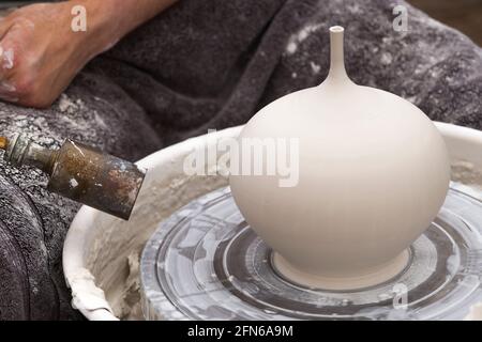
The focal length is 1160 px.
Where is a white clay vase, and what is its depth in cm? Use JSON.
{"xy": [346, 181], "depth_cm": 90.6}
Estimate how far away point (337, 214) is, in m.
0.910
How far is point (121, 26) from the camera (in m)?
1.251
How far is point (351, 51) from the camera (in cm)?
127.9
